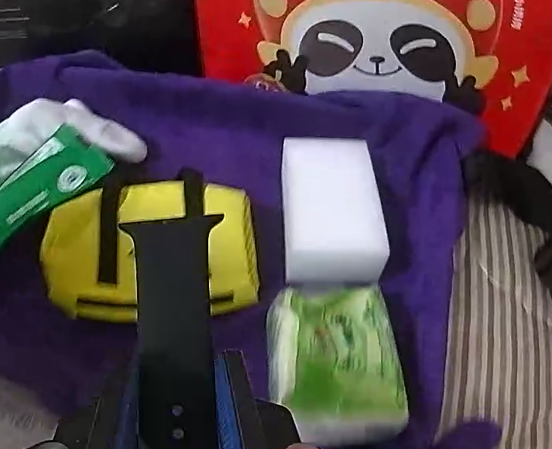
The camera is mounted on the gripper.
Question: which one is more distant point (152, 352) or point (241, 156)
Answer: Point (241, 156)

Question: Give the depth of point (331, 420) relative to the camera. (in inches) A rough figure will do.
Answer: 7 inches

Question: Can you measure point (152, 352) to point (331, 420)? (in inches) A rough figure will do.
Answer: 3 inches

